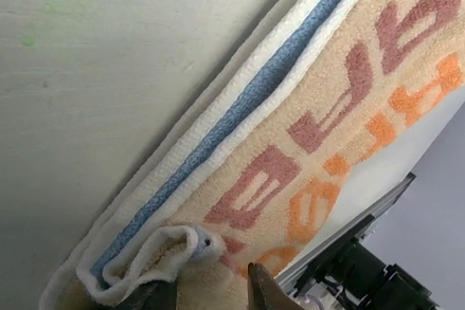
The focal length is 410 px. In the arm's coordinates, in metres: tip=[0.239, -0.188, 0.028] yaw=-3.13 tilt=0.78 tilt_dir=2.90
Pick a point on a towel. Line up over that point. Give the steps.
Towel: at (403, 19)
Spot straight below the gripper: (210, 264)
Gap right in the image ≈ 0.098 m
Gap up in the image ≈ 0.051 m
Image right, in the arm's axes = (cos(yaw), sin(yaw)) = (cos(-3.13), sin(-3.13)) = (-1.000, -0.012)
Image up, in the arm's axes = (-sin(yaw), cos(yaw)) = (0.012, -1.000)
Move = gap right × image right + gap up × image up = 0.098 × (-1.000, -0.012) + 0.051 × (0.012, -1.000) = (-0.097, -0.052) m
New position = tip + move = (0.239, -0.188) + (-0.097, -0.052) = (0.142, -0.240) m
Length of the move = √((-0.097)² + (-0.052)²) = 0.110 m
Lined up before moving (within 0.02 m)? 0.110 ≥ 0.02, so no
